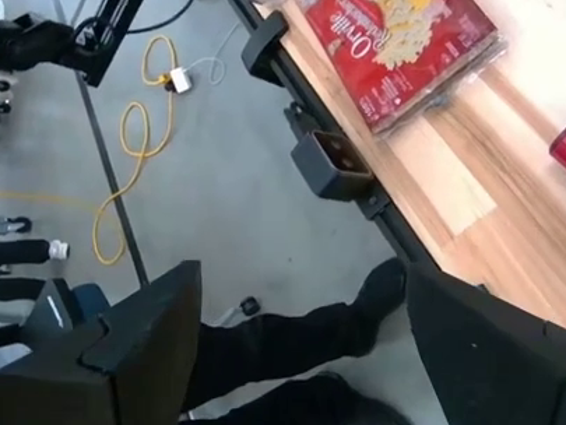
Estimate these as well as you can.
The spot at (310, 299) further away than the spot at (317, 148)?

yes

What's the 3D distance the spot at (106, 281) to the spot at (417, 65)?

Approximately 235.3cm.

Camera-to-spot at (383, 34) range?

About 33.9cm from the camera.

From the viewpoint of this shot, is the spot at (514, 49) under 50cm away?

yes

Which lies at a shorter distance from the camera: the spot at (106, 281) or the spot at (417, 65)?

Looks like the spot at (417, 65).

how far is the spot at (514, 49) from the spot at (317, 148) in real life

They're about 14.0cm apart.

